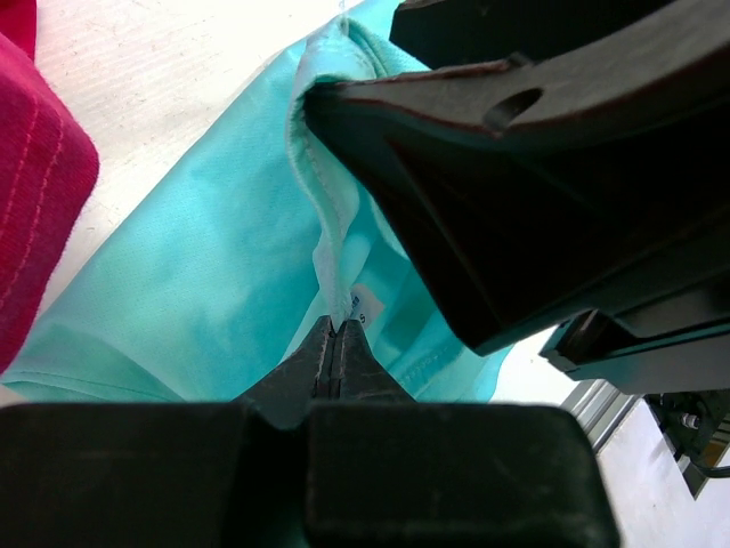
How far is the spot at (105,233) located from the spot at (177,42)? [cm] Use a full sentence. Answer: From the spot at (105,233) to the spot at (177,42) it is 10.0 centimeters.
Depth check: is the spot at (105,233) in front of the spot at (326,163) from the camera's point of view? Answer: No.
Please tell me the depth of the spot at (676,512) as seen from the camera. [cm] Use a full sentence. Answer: The camera sees the spot at (676,512) at a depth of 35.5 centimeters.
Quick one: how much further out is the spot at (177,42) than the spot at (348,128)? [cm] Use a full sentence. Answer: In this image, the spot at (177,42) is behind the spot at (348,128) by roughly 11.1 centimeters.
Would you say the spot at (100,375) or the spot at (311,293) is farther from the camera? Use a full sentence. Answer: As for the spot at (100,375) and the spot at (311,293), the farther away is the spot at (311,293).
